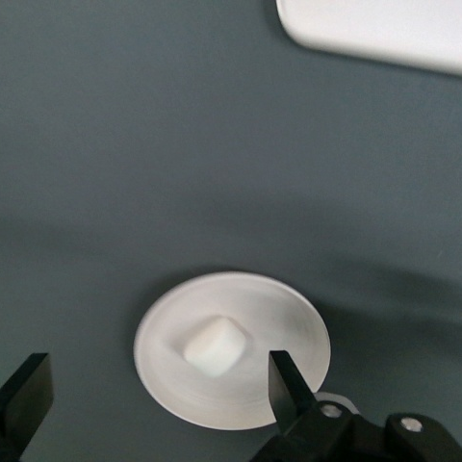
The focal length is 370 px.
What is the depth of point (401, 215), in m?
0.337
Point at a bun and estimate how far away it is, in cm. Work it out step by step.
Position in the image: (216, 345)
Opposite edges: (194, 366), (239, 329)
Span in pixels = sqrt((239 - 194)^2 + (366 - 329)^2) = 58 px
Physical span ≈ 6.5 cm
Distance = focal length * physical span / span in pixels = 370 * 6.5 / 58 = 41.5 cm
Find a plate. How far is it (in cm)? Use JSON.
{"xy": [164, 370], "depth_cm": 39.7}
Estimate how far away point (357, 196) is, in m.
0.334
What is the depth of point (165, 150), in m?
0.329
